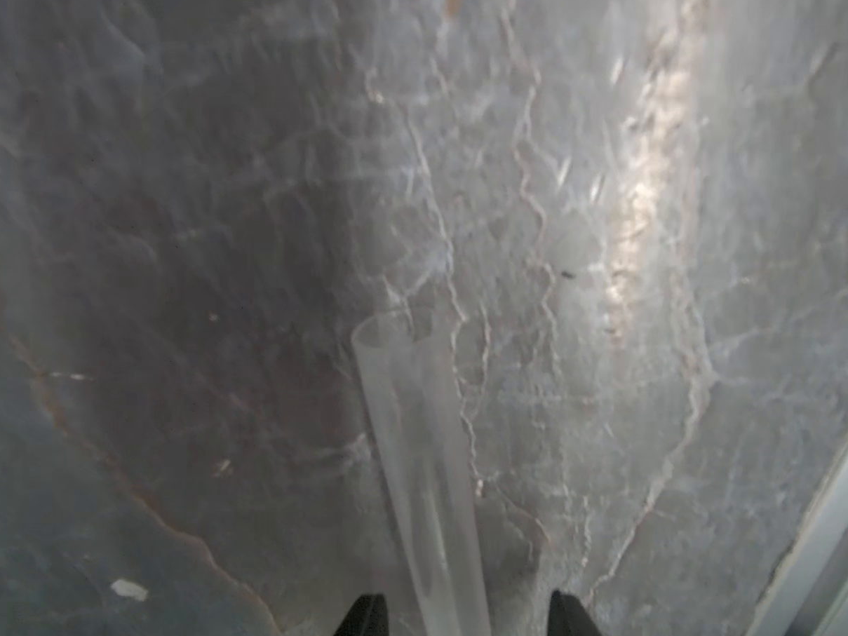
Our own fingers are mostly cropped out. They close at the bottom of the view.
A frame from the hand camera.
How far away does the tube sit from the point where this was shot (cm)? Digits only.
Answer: 8.3
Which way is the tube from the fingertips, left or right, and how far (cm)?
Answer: left: 1.1
